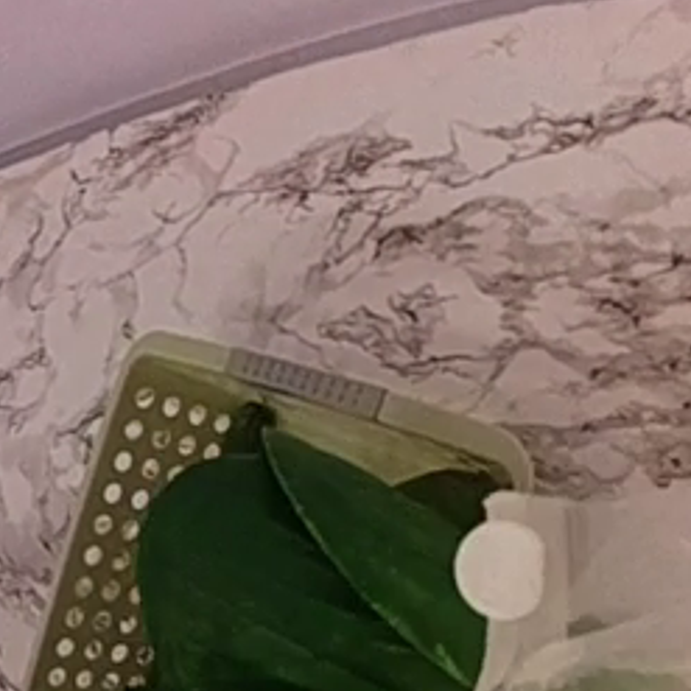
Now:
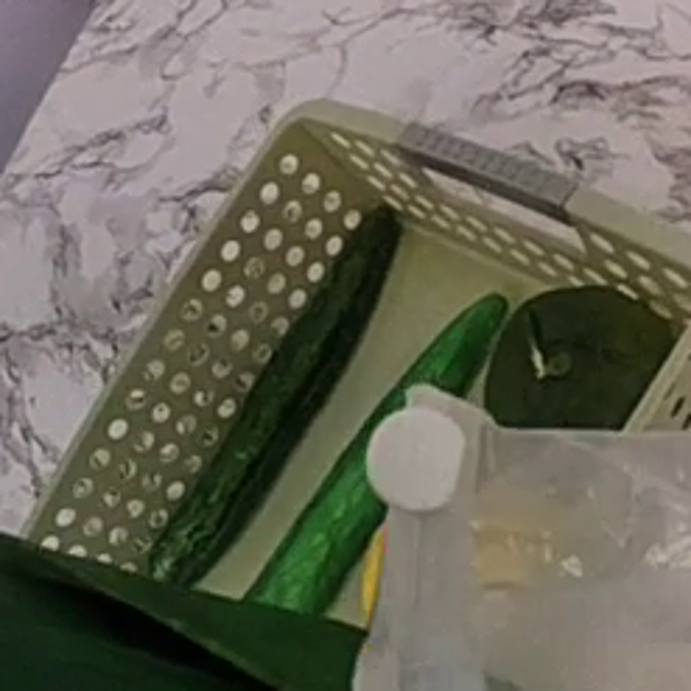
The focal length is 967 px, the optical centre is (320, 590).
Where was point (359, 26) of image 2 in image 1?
[188, 219]
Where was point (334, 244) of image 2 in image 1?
[211, 451]
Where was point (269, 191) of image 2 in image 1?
[133, 428]
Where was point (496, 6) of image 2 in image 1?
[304, 169]
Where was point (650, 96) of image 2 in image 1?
[462, 227]
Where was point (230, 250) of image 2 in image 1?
[112, 492]
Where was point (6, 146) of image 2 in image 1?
out of view
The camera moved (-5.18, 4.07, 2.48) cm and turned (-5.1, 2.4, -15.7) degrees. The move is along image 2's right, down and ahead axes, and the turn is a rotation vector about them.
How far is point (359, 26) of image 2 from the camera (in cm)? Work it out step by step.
In image 1: (188, 219)
Lens distortion: too large to triangulate
Depth ~ 47.2 cm
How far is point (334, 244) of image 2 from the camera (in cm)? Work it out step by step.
In image 1: (211, 451)
Lens distortion: too large to triangulate
Depth ~ 41.9 cm
